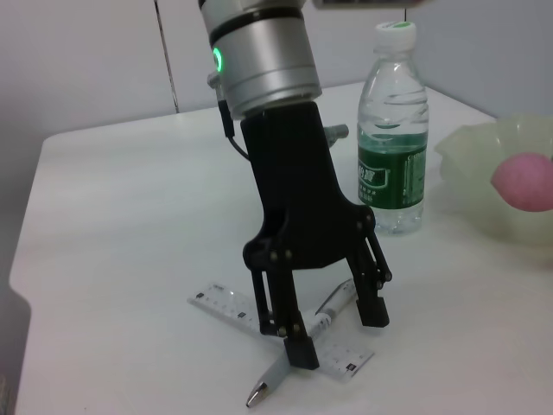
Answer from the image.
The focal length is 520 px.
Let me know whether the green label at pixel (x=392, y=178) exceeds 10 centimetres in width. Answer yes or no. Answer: no
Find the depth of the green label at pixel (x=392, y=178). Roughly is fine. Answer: 45 centimetres
